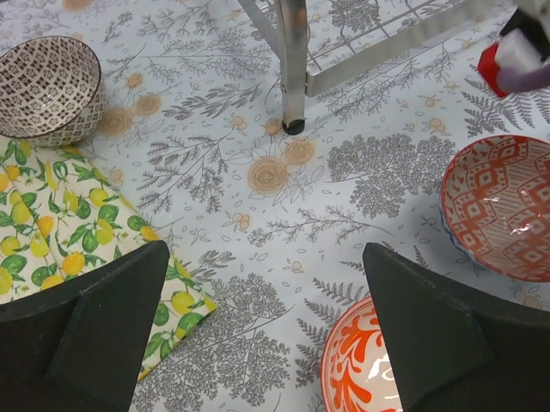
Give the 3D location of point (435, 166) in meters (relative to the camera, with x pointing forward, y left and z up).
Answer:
(0.326, -0.163, 0.042)

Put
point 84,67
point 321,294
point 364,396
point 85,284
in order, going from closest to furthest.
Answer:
point 85,284 → point 364,396 → point 321,294 → point 84,67

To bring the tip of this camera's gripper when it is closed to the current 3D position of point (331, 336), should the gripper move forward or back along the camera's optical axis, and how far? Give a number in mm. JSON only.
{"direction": "forward", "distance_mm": 80}

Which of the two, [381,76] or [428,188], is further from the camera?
[381,76]

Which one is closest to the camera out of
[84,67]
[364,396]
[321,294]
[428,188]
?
[364,396]

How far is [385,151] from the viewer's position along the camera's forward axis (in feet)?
1.10

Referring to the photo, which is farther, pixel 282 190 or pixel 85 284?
pixel 282 190

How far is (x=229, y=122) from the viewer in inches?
14.08

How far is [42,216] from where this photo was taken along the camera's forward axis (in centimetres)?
33.5

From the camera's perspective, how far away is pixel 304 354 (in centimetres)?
28.1

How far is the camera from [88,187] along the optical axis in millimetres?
325

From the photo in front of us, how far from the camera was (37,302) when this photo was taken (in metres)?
0.08

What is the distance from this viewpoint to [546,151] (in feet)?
0.88

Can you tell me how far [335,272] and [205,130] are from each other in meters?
0.20

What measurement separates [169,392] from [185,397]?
0.046ft

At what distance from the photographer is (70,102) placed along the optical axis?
1.202ft

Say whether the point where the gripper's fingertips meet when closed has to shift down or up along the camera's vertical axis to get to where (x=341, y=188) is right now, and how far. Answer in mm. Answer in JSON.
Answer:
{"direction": "up", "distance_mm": 38}

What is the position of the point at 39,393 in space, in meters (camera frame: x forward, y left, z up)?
(0.071, 0.049, -0.039)

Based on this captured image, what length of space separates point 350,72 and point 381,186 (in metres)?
0.11

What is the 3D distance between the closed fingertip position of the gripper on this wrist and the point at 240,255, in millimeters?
166

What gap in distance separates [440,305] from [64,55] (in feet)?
1.33

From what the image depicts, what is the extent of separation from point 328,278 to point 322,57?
0.801 feet

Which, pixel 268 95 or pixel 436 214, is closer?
pixel 436 214

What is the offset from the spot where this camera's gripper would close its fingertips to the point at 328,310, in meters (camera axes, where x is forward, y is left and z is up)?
(0.142, -0.054, -0.070)

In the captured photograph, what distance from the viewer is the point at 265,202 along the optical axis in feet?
1.07

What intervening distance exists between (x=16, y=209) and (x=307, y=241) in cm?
29.1

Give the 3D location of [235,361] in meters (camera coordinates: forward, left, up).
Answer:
(0.283, 0.027, -0.129)
